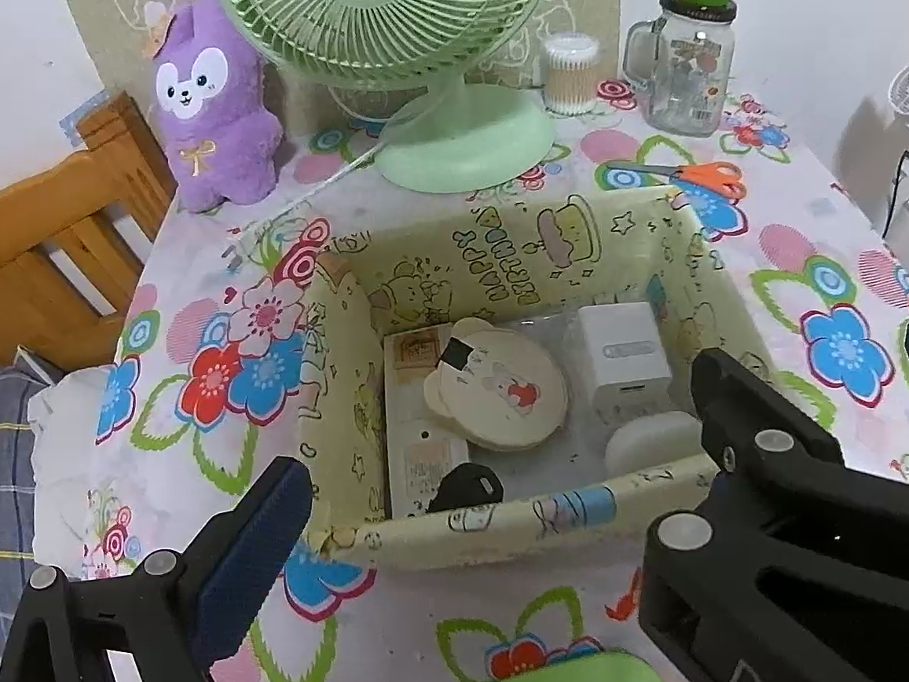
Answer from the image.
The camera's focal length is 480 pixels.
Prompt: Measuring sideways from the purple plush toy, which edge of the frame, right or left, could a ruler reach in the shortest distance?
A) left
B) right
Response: A

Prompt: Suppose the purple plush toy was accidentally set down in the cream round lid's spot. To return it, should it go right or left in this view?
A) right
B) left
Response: B

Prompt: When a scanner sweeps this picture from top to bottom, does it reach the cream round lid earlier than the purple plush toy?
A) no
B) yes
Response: A

